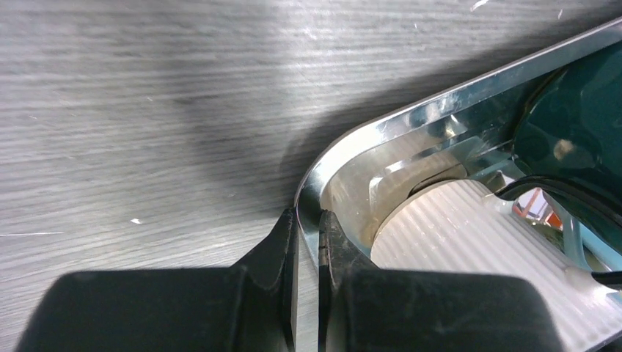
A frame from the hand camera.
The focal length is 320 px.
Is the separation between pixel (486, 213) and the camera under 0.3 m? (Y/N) Y
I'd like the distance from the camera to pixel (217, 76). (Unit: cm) 9.4 cm
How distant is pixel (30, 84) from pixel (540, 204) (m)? 0.213 m
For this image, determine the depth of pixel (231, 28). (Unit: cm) 8.7 cm
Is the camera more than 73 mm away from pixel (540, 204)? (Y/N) Y
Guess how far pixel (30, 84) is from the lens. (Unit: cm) 7.8 cm
